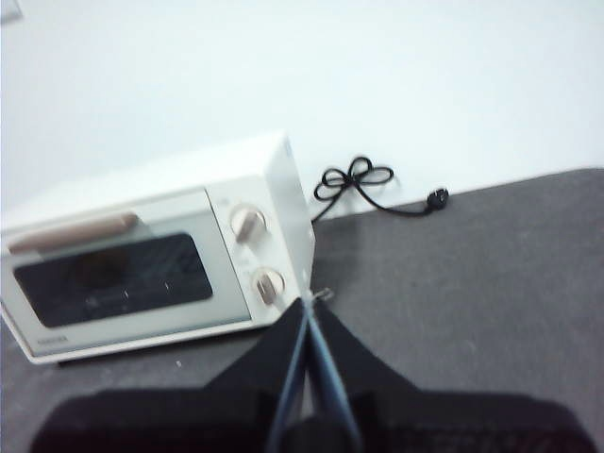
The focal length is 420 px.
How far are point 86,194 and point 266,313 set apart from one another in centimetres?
26.6

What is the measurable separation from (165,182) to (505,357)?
39.3 cm

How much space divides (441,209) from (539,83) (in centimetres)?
26.2

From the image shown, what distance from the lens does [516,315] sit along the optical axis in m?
0.45

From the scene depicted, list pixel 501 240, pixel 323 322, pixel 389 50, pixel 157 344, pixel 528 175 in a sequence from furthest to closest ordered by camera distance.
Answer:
pixel 528 175, pixel 389 50, pixel 501 240, pixel 157 344, pixel 323 322

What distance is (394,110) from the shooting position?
2.461ft

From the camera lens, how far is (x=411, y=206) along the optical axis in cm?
79.1

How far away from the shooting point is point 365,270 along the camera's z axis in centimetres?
60.8

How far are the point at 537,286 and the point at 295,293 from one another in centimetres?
27.4

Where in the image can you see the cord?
(373, 180)

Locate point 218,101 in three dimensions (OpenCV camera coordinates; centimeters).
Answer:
(-16.4, -22.3, 76.5)

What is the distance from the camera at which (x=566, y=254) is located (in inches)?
20.84

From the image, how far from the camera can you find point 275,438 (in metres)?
0.08

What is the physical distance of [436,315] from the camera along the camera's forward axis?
0.48m

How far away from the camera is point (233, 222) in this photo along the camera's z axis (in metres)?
0.45

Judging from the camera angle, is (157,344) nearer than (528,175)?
Yes

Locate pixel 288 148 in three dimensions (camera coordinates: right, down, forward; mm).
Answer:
(-30, -108, 599)

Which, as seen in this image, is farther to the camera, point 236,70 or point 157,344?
point 236,70
